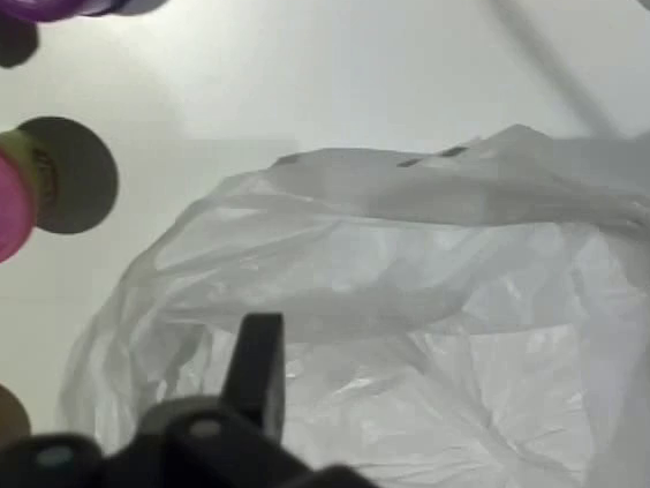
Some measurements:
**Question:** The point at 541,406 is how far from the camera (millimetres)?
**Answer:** 347 millimetres.

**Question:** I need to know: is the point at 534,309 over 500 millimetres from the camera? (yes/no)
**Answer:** No.

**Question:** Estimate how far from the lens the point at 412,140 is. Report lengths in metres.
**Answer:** 0.353 metres.

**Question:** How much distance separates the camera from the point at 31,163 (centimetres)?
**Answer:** 33.7 centimetres.

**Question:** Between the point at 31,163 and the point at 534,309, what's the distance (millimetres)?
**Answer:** 208 millimetres.

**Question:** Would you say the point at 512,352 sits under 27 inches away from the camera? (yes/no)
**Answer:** Yes.

